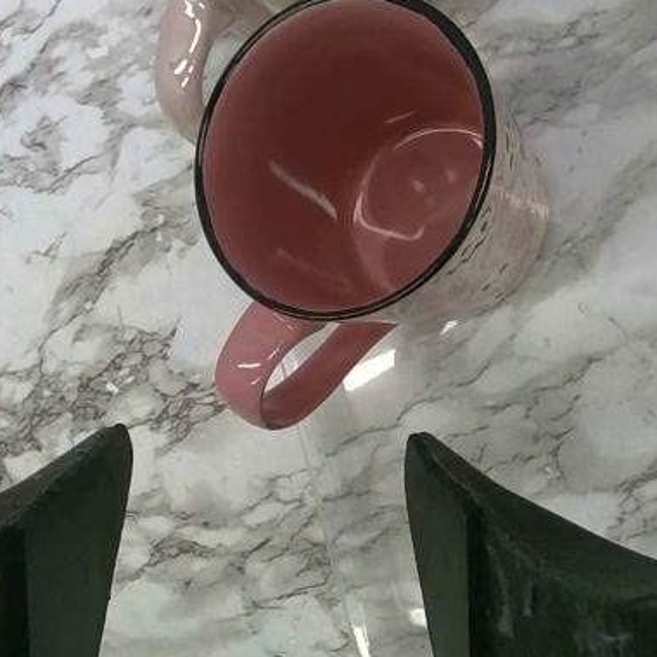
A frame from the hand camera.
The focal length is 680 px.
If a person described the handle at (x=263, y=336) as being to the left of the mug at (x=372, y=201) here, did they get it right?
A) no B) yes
B
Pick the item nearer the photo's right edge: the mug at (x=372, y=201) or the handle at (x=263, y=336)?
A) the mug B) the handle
A
